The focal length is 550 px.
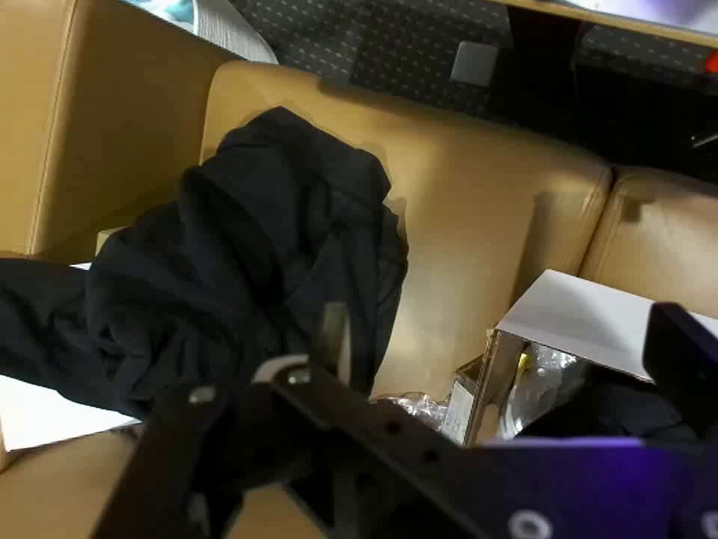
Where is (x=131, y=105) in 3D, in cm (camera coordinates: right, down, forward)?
(-27.5, -19.9, 68.9)

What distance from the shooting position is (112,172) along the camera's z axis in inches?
27.57

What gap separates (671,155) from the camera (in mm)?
996

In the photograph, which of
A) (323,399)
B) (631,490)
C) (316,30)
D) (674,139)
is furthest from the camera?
(316,30)

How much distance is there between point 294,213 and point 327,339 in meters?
0.552

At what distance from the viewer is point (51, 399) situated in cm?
67.8

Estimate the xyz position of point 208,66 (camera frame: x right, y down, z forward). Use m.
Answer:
(-0.212, -0.288, 0.796)

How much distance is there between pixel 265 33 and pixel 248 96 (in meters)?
0.492

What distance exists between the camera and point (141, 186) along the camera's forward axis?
0.758 m

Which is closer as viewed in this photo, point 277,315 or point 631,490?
point 631,490

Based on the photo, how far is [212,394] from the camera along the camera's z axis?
0.111 metres

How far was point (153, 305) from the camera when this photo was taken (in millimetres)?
605

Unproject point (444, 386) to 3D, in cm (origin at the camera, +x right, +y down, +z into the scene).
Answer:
(11.9, 16.2, 75.3)

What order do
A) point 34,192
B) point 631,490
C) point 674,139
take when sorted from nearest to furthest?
point 631,490 → point 34,192 → point 674,139

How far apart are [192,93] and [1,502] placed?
1.808ft

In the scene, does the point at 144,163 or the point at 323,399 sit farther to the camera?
the point at 144,163

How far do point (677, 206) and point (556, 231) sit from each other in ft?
0.482

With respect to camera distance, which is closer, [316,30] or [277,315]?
[277,315]

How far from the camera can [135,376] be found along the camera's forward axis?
58.1cm

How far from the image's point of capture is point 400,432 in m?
0.091

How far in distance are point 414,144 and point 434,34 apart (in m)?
0.482

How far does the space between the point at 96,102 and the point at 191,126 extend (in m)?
0.178

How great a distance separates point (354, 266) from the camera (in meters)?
0.686
